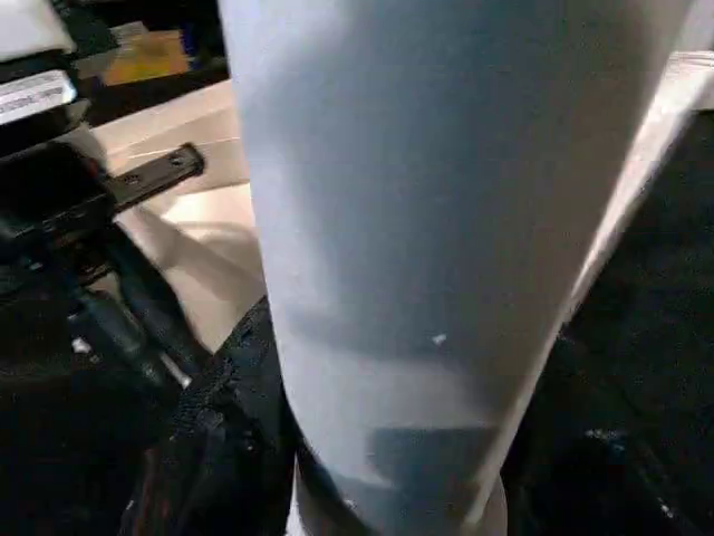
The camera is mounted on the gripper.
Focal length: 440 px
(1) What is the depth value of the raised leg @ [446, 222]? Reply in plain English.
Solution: The distance between the lens and the raised leg @ [446, 222] is 4.7 cm.
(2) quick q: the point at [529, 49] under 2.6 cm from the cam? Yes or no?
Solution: No.
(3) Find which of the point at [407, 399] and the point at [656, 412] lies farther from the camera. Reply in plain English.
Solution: Between the point at [407, 399] and the point at [656, 412], the one lying at greater depth is the point at [656, 412].
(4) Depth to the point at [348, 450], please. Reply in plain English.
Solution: The scene depth at the point at [348, 450] is 6.8 cm.
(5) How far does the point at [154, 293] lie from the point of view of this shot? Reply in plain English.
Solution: The z-distance from the camera to the point at [154, 293] is 20.9 cm.
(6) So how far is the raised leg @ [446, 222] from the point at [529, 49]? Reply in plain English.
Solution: A straight line from the raised leg @ [446, 222] to the point at [529, 49] would be 1.8 cm long.
